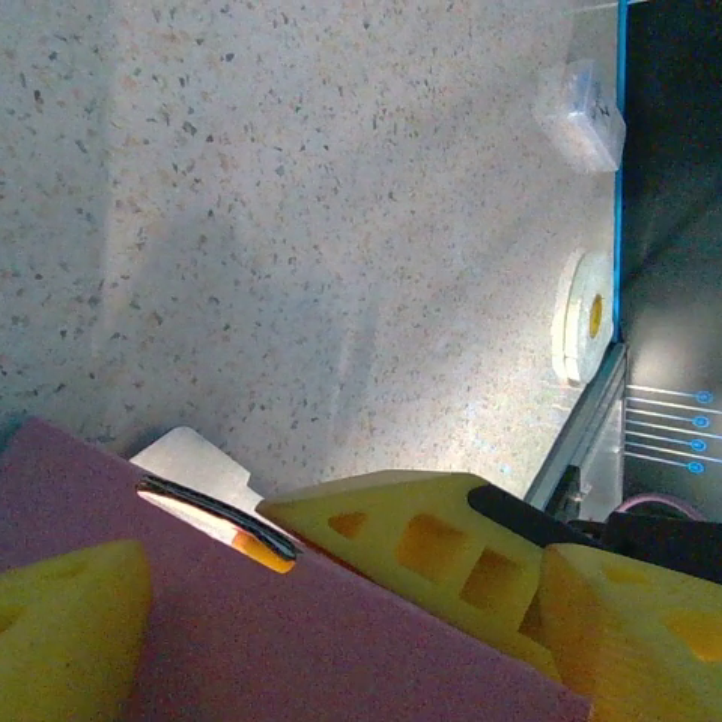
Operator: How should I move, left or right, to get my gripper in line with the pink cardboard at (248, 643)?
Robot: left
